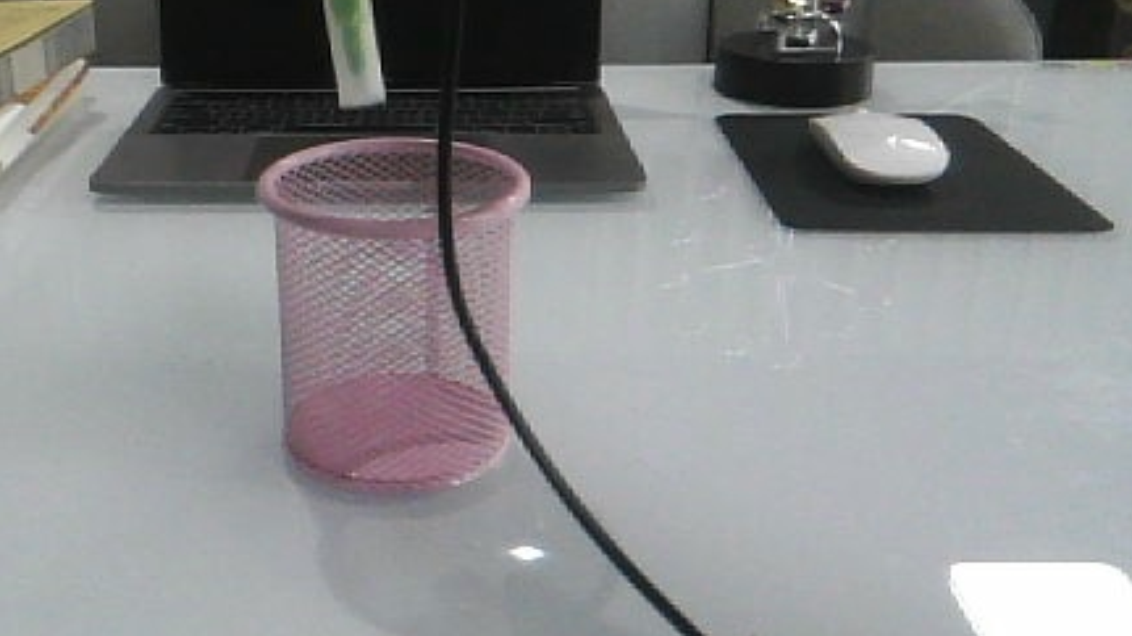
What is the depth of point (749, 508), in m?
0.429
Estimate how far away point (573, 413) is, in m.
0.490
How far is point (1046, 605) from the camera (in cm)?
37.8
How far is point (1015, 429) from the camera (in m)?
0.477
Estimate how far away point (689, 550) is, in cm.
40.8
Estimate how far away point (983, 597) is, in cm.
38.2
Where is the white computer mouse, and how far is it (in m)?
(865, 145), 0.703 m
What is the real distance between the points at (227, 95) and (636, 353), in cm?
44.1
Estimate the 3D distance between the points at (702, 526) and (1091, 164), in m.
0.485
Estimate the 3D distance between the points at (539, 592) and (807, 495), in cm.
11.0
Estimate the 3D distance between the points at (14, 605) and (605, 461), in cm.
20.3
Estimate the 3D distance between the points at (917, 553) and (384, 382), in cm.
17.5
